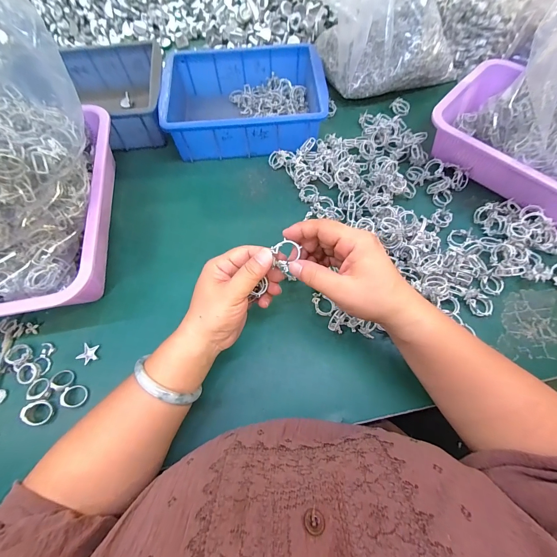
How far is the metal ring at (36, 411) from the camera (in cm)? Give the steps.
Edges: (19, 413), (54, 413)
True span ≈ 3.8 cm
Span in the image = 54 − 19 = 35 px
Focal length ≈ 280 px
Distance = focal length × true span ÷ span in the image = 280 × 3.8 ÷ 35 = 30.4 cm
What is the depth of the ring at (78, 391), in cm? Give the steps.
Edges: (59, 396), (88, 396)
True span ≈ 3.2 cm
Span in the image = 88 − 59 = 29 px
Distance = focal length × true span ÷ span in the image = 280 × 3.2 ÷ 29 = 30.9 cm
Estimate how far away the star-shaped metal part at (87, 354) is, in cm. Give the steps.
Edges: (98, 344), (85, 365)
True span ≈ 2.9 cm
Span in the image = √((98 − 85)² + (365 − 344)²) = 25 px
Distance = focal length × true span ÷ span in the image = 280 × 2.9 ÷ 25 = 32.5 cm
